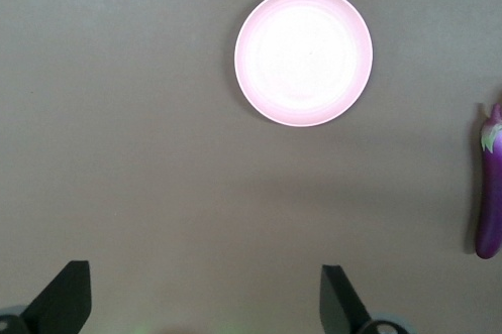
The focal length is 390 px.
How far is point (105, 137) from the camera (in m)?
0.621
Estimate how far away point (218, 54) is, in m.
0.589
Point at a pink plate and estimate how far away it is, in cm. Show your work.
Position in the image: (304, 49)
Endpoints: (235, 56), (372, 56)
Size in pixels = 372 - 235 = 137 px
True size ~ 19.6 cm
Distance = focal length * true size / size in pixels = 390 * 19.6 / 137 = 55.8 cm
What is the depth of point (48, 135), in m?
0.622
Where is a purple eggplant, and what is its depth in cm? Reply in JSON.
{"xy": [497, 193], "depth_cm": 59.6}
